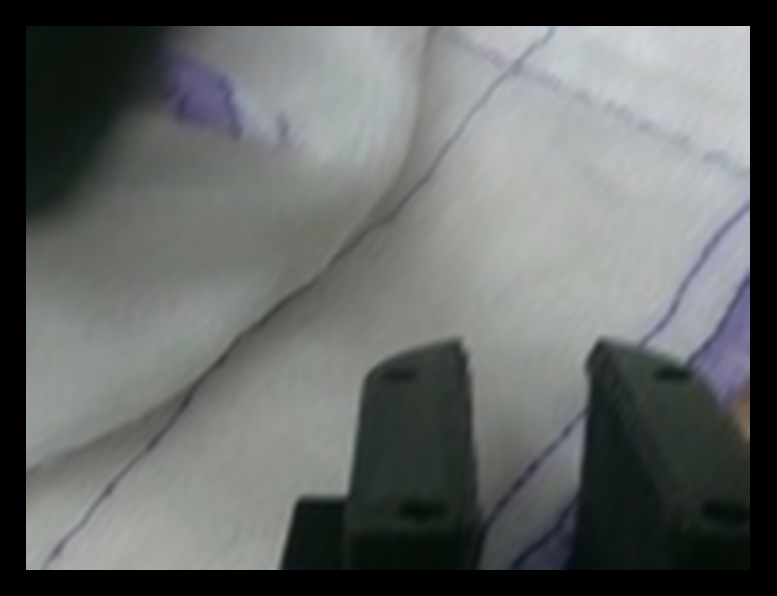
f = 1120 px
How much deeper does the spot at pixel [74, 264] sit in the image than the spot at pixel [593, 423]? Around 2.6 cm.
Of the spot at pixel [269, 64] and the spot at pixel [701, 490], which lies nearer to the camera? The spot at pixel [701, 490].
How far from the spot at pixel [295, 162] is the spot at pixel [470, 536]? Around 4.3 cm.
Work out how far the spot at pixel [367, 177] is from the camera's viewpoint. Around 10.6 cm.
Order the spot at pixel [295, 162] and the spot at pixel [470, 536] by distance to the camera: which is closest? The spot at pixel [470, 536].
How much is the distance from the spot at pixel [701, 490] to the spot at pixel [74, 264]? Around 7.0 cm.
